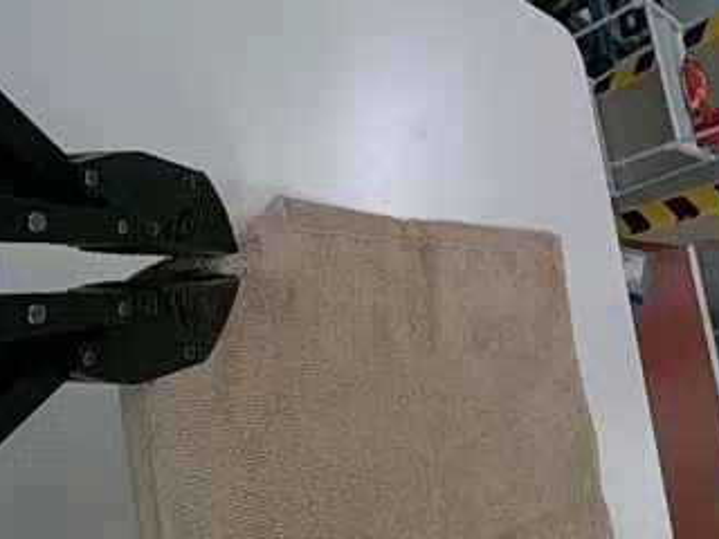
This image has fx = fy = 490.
**Question:** Identify the one closer to the camera: the point at 232,187 or the point at 484,385. Format: JSON
**Answer:** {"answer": "point at 232,187"}

**Question:** What's the distance to the point at 162,517 from the camera position? Measure in inches. Format: JSON
**Answer:** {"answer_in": 7.7}

**Question:** The point at 358,270 or the point at 331,497: which one is nearer the camera? Format: JSON
**Answer:** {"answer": "point at 331,497"}

**Question:** Pick the nearer of the point at 475,423 and the point at 670,144. Format: JSON
**Answer:** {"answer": "point at 475,423"}

**Question:** Tell me the distance between the point at 358,270 and the point at 232,187. Measure in inches. Format: JSON
**Answer:** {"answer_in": 3.1}

**Question:** I want to know how far the point at 331,497 is from the point at 162,517. Measure in inches. Format: JSON
**Answer:** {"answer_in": 2.9}

